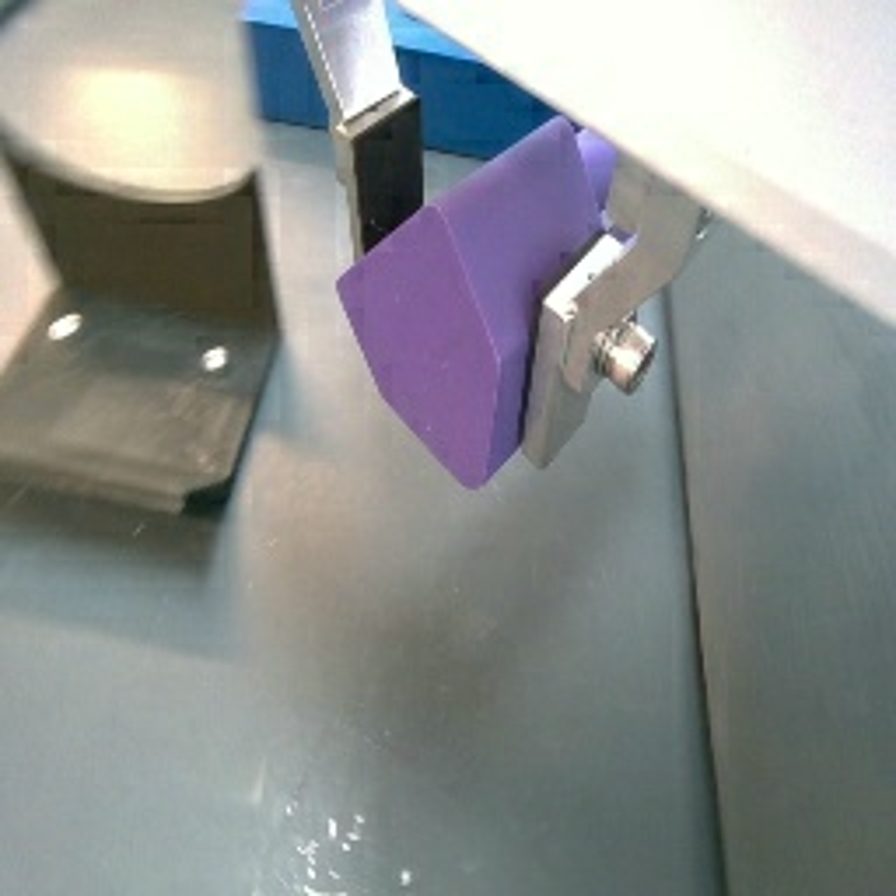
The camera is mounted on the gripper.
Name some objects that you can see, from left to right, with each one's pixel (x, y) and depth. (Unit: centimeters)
1. black metal bracket: [141, 379], 25.8 cm
2. blue block: [467, 110], 35.4 cm

